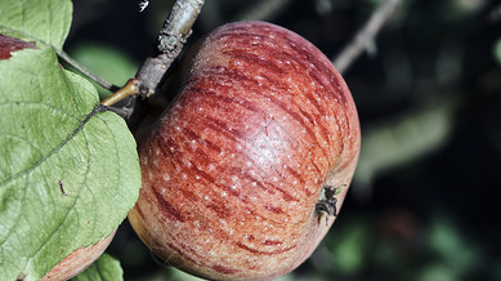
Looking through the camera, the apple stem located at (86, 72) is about 29.7 centimeters away.
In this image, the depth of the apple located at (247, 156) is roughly 27.0 centimeters.
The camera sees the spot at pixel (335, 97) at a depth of 28.8 centimeters.
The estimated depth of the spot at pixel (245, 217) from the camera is 27.4 centimeters.
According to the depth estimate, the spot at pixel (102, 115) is 27.0 centimeters from the camera.
